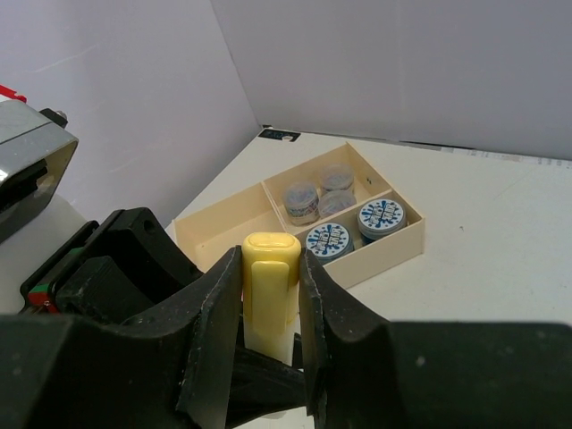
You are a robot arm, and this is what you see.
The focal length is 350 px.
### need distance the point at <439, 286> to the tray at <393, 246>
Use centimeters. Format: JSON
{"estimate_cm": 8.0}

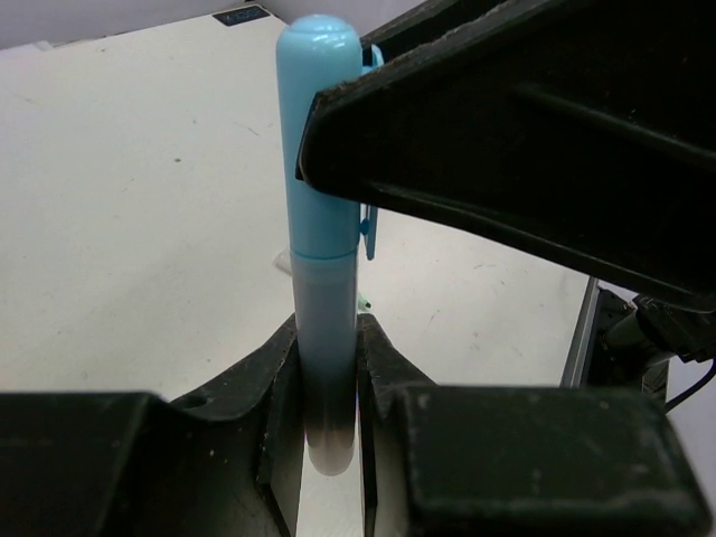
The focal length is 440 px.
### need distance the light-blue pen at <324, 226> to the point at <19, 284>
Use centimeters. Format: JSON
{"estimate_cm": 36.7}

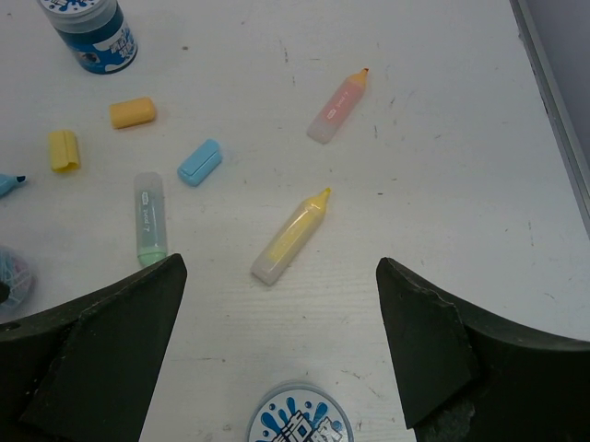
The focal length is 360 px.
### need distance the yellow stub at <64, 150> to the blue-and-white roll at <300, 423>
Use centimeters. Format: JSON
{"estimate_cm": 30.9}

